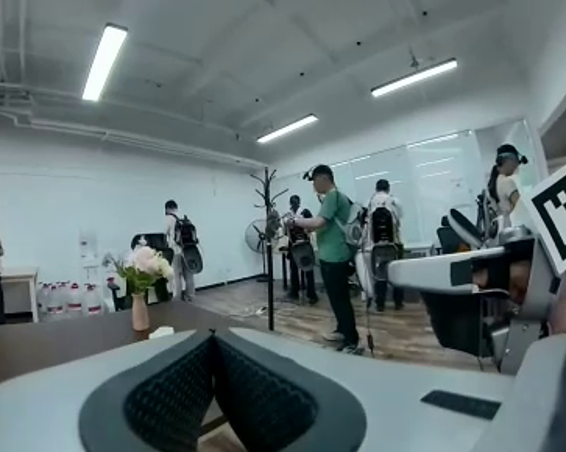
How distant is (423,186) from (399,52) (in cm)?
211.7

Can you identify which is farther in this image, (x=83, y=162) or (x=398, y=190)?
(x=398, y=190)

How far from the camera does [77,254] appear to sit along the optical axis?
2.404 meters

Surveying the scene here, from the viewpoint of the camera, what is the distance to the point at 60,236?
223.1 centimetres

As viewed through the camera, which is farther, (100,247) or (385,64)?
(385,64)

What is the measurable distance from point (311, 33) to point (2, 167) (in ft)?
15.265

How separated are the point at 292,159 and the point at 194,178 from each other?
221.1 centimetres

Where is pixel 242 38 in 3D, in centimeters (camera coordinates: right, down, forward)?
(-38.7, -253.0, 263.7)

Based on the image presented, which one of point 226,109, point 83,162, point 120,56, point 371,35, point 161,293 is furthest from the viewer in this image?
point 226,109

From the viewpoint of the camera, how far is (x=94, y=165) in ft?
8.832

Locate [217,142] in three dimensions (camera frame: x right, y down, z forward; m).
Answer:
(-1.324, -1.789, 4.686)

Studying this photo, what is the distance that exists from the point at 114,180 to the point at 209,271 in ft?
7.942

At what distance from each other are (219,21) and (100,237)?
339.8 centimetres

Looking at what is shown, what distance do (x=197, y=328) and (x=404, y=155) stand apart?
4.348 meters

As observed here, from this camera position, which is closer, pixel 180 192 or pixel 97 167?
pixel 97 167

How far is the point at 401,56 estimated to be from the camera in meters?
3.268

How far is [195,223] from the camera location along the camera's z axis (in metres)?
4.160

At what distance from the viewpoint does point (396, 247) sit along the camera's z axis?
2.861 metres

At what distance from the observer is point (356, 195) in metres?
4.501

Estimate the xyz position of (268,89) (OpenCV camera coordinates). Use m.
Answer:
(-0.144, -2.480, 3.978)

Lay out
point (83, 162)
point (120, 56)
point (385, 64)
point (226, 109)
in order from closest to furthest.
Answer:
point (120, 56) → point (83, 162) → point (385, 64) → point (226, 109)

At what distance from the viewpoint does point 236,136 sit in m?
4.025

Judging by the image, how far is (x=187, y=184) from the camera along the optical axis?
4110 mm
